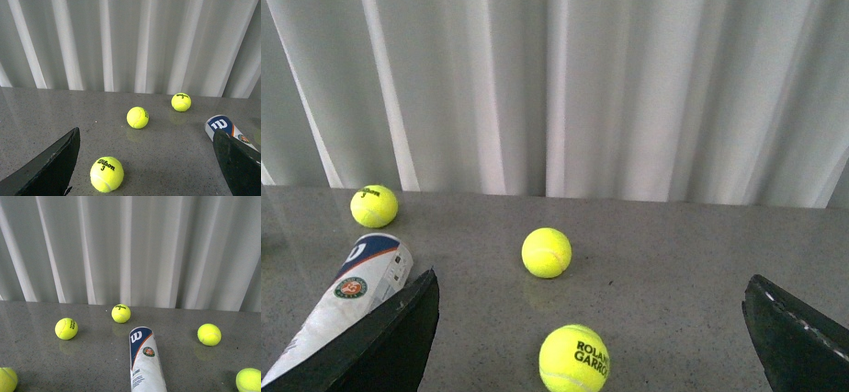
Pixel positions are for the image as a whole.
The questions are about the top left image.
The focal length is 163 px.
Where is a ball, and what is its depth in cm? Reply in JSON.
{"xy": [106, 173], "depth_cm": 30.9}
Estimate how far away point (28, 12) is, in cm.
54.1
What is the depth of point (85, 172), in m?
0.37
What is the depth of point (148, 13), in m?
0.54
